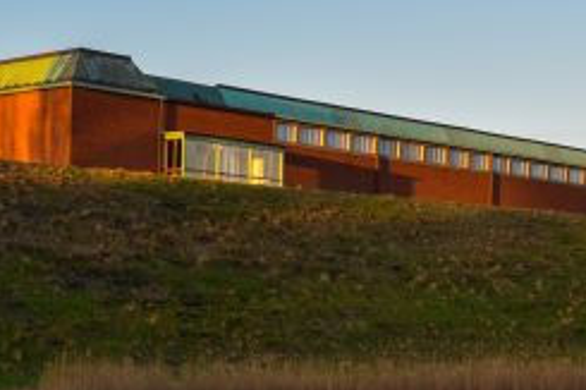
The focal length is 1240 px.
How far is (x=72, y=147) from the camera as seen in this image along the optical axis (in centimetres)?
5383

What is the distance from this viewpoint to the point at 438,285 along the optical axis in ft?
139

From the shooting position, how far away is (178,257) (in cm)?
4051

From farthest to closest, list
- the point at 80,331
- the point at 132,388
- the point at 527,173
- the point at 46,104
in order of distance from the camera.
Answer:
1. the point at 527,173
2. the point at 46,104
3. the point at 80,331
4. the point at 132,388

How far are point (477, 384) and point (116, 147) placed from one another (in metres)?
31.3

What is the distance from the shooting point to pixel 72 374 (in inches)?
916

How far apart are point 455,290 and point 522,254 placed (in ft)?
24.6

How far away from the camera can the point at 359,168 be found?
6292cm

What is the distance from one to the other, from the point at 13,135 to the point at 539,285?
81.5ft

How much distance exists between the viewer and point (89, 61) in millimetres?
56321

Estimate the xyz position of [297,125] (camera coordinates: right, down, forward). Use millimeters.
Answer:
(273, -3373, 61545)

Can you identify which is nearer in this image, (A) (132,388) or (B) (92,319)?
(A) (132,388)

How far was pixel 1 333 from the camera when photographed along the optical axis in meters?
30.9

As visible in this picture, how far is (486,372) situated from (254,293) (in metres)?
12.9

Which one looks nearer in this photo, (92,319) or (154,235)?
(92,319)

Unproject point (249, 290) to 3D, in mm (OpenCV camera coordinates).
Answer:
(-1306, 2941, 38427)

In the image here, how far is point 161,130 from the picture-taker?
5625cm

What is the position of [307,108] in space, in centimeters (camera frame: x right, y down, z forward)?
(77, -434, 6373)

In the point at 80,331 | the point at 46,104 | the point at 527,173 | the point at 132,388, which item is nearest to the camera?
the point at 132,388

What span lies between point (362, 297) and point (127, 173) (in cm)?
1344

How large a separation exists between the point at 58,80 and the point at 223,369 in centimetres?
3211

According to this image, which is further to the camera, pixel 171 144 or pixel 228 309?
pixel 171 144

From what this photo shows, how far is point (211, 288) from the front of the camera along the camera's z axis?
3804 centimetres
